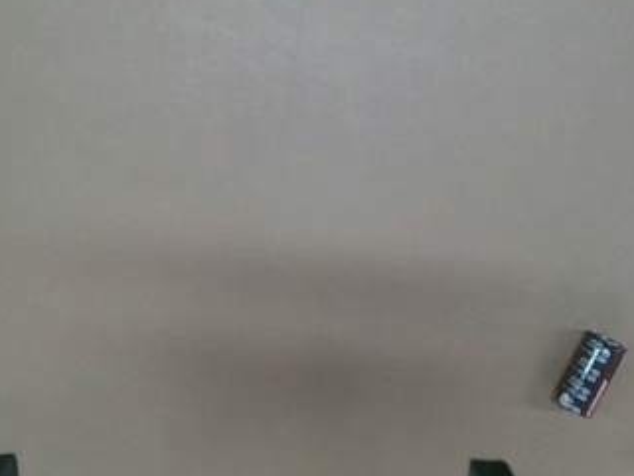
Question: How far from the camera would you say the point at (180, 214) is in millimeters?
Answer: Maybe 598 mm.

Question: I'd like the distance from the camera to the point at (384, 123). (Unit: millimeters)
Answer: Looks like 587 mm.

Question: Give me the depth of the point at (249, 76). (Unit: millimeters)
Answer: Somewhere near 581 mm.

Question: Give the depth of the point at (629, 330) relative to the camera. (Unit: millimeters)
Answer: The camera is 613 mm from the point at (629, 330).

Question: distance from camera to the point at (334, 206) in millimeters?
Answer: I'd say 597 mm.

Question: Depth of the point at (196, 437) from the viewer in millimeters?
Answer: The point at (196, 437) sits about 627 mm away.

